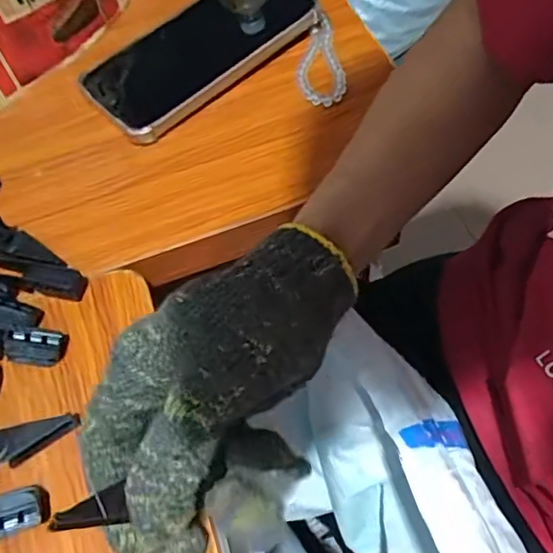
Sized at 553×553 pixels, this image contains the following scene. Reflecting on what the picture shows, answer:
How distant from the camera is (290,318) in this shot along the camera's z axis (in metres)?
0.23

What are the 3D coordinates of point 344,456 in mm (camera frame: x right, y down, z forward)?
(46, 123, 394)

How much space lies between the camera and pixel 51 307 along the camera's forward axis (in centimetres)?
32.7

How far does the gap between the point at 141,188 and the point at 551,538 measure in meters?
0.31

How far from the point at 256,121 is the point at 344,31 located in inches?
4.32

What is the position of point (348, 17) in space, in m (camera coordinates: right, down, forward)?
(0.054, -0.194, 0.437)

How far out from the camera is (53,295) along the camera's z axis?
0.33 metres

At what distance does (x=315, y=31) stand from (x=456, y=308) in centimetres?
21.9

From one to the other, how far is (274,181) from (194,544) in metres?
0.21

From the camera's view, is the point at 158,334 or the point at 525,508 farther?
the point at 525,508

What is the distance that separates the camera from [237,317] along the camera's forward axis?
0.23 metres

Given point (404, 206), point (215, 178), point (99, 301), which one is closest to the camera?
point (404, 206)

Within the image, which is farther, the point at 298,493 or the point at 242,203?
the point at 298,493

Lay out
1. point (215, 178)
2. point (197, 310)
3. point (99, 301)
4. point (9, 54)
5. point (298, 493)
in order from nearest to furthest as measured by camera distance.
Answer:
point (197, 310) < point (99, 301) < point (215, 178) < point (9, 54) < point (298, 493)

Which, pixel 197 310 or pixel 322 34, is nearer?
pixel 197 310

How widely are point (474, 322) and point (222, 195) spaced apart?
0.590ft

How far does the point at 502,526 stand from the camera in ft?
0.92

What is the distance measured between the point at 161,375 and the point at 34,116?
0.27 m

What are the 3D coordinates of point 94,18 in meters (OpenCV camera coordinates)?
(-0.136, -0.193, 0.441)

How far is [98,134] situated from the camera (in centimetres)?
39.8

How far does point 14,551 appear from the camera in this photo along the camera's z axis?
0.26 meters

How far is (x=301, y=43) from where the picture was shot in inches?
16.63

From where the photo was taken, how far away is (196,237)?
34.3 centimetres
